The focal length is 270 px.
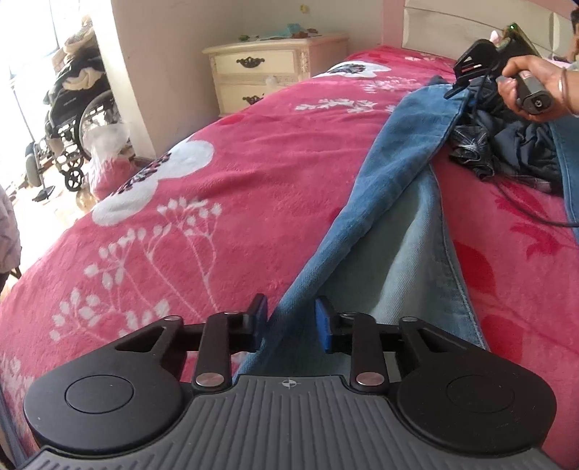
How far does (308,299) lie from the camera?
0.486 feet

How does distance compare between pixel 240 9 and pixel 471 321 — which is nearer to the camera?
pixel 471 321

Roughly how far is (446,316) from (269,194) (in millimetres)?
190

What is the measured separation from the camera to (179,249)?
215mm

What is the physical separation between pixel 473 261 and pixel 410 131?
16.9 cm

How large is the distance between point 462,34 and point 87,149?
1789 mm

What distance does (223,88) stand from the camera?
110.5 centimetres

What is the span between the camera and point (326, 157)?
302 mm

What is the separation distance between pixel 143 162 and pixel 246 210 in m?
1.321

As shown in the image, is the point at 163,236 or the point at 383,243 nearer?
the point at 383,243

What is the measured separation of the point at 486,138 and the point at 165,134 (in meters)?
1.319

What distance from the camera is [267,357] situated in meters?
0.128

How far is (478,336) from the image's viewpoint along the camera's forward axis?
13.9 cm

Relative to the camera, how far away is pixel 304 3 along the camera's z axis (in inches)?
38.00

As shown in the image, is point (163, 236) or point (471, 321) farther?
point (163, 236)

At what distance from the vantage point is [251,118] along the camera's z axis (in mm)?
386

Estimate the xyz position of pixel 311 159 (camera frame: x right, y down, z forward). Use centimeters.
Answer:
(2.2, -8.8, 29.9)

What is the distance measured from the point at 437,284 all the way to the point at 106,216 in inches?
12.91

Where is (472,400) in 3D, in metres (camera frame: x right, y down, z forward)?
(0.043, 0.039, 0.045)

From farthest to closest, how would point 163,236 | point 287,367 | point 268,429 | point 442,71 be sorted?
point 442,71 > point 163,236 > point 287,367 > point 268,429

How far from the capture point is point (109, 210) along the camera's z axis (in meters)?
0.259

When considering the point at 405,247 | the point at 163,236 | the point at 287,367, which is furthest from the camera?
the point at 163,236

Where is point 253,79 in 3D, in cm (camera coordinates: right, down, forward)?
(-16.2, -66.0, 99.5)
